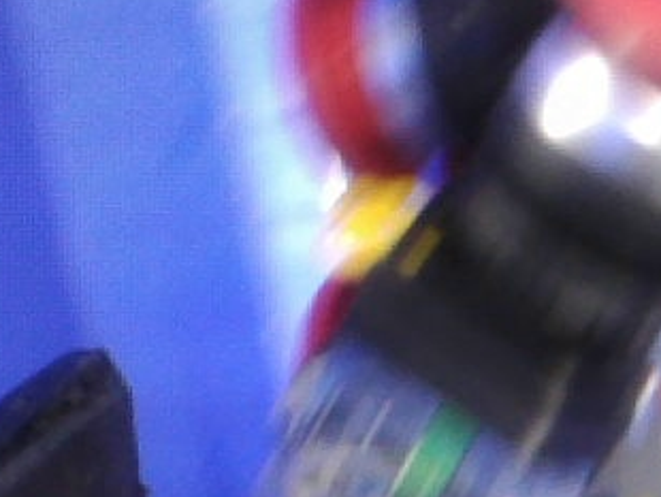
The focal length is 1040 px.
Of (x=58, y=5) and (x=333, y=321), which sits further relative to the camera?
(x=58, y=5)

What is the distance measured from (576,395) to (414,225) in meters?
0.026

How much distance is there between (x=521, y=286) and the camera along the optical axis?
4.23 inches

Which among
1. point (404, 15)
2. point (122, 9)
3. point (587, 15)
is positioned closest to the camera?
point (587, 15)

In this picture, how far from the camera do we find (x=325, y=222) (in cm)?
21.5

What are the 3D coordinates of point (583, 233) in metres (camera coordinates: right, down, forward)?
(0.025, -0.001, 0.103)

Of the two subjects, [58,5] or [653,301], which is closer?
[653,301]

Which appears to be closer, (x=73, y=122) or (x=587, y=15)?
(x=587, y=15)

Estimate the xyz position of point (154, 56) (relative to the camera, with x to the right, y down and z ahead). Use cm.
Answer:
(-3.6, -4.0, 22.2)

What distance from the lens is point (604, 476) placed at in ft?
0.465

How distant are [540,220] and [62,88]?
0.504ft

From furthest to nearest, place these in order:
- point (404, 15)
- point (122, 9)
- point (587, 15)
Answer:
point (122, 9)
point (404, 15)
point (587, 15)

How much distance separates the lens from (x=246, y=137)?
0.714 ft

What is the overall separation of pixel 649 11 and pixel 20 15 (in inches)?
6.61

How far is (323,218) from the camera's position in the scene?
215mm

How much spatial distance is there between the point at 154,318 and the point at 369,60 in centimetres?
11.6

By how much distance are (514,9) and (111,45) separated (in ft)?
0.384

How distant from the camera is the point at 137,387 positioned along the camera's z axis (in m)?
0.246

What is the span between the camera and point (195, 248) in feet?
0.757

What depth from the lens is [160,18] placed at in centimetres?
21.9

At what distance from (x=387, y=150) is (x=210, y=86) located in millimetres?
81

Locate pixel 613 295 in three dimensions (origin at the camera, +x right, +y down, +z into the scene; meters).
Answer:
(0.029, 0.005, 0.104)

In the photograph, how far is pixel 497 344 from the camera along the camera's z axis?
0.110m
